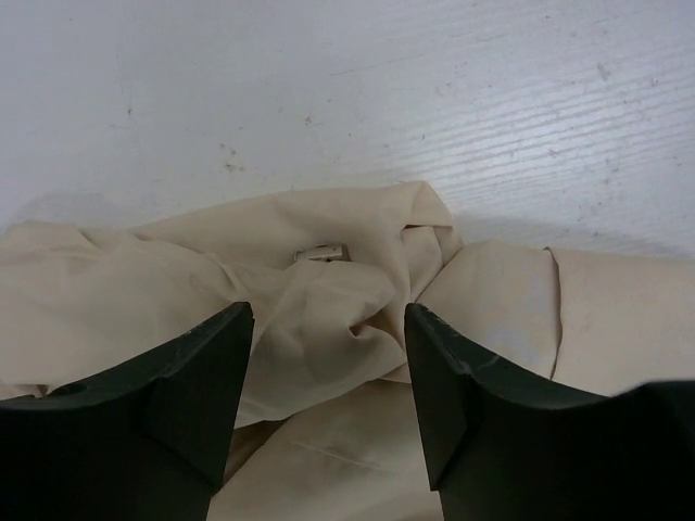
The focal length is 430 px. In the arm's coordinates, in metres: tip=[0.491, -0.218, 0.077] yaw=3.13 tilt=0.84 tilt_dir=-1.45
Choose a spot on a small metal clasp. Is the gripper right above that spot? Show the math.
Small metal clasp: at (321, 255)
Going straight down, the gripper lands at: (338, 308)
Offset right in the image: about -0.010 m
Offset up in the image: about 0.020 m
Image right, in the arm's axes = (cos(yaw), sin(yaw)) = (cos(3.13), sin(3.13)) = (-1.000, 0.012)
Image up, in the arm's axes = (-sin(yaw), cos(yaw)) = (-0.012, -1.000)
Move = offset right * image right + offset up * image up = -0.010 * (-1.000, 0.012) + 0.020 * (-0.012, -1.000) = (0.010, -0.020) m
New position = tip + move = (0.491, -0.218) + (0.010, -0.020) = (0.501, -0.238) m
Distance to move = sqrt(0.010^2 + (-0.020)^2) = 0.022 m
Lined up (within 0.02 m)? 0.022 >= 0.02, so no
